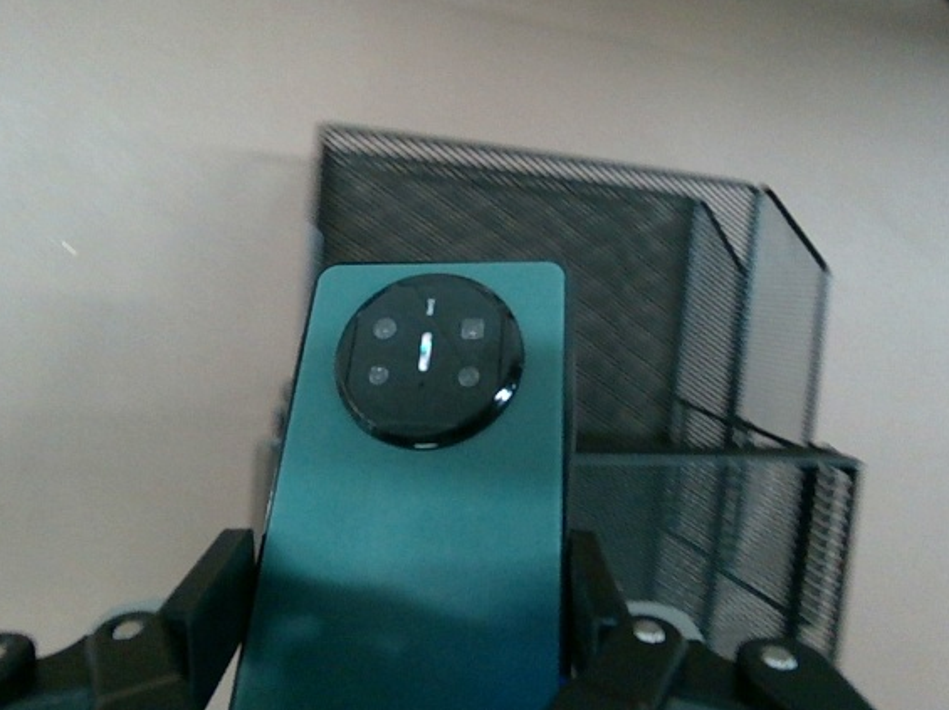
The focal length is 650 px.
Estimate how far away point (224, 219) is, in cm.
36.5
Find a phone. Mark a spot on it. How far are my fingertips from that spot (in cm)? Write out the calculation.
Where the fingertips would meet: at (413, 558), depth ≈ 16.4 cm
Phone: at (408, 603), depth ≈ 13.0 cm
Ahead = object depth - fingertip depth = 13.0 - 16.4 = -3.4 cm
Right of the fingertips ≈ 0.1 cm
Down from the fingertips ≈ -0.3 cm
Total distance = √(ahead² + right² + down²) = √((-3.4)² + 0.1² + (-0.3)²) = 3.4 cm
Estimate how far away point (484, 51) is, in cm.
39.2
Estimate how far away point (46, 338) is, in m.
0.349
